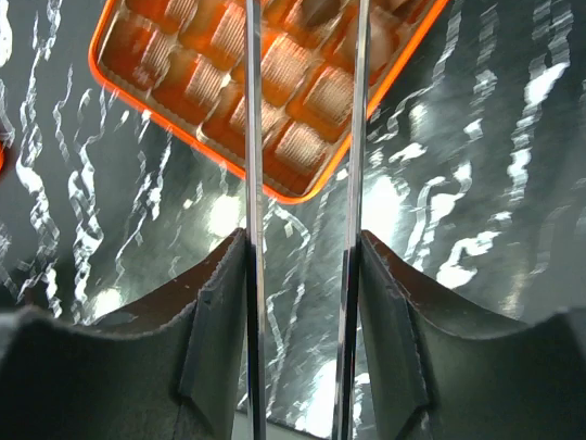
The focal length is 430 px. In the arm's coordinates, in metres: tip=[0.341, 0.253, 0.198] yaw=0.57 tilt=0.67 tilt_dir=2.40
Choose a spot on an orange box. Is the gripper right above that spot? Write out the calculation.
Orange box: at (168, 38)
Spot straight below the gripper: (354, 156)
Error right in the picture ~ -0.138 m
Error up in the picture ~ 0.088 m
Picture right, in the arm's axes = (cos(yaw), sin(yaw)) = (cos(0.57), sin(0.57)) = (0.842, 0.540)
Picture up, in the arm's axes = (-sin(yaw), cos(yaw)) = (-0.540, 0.842)
Move = error right * picture right + error up * picture up = -0.138 * (0.842, 0.540) + 0.088 * (-0.540, 0.842) = (-0.164, 0.000) m
New position = tip + move = (0.341, 0.253) + (-0.164, 0.000) = (0.177, 0.253) m
Length of the move = sqrt((-0.164)**2 + 0.000**2) = 0.164 m
Lined up (within 0.02 m)? 0.164 >= 0.02, so no
